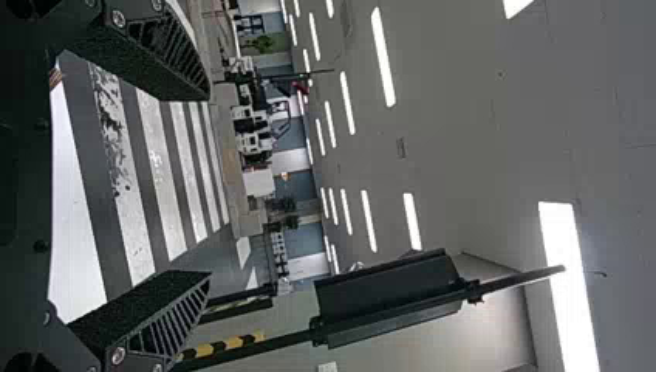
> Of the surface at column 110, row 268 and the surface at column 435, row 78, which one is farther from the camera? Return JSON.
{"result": "surface at column 435, row 78"}
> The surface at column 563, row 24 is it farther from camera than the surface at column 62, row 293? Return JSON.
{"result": true}
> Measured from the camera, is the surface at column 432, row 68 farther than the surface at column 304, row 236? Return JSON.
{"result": false}
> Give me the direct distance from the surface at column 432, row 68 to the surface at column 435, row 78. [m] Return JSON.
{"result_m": 0.10}
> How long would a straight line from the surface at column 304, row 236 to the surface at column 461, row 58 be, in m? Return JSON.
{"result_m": 11.73}
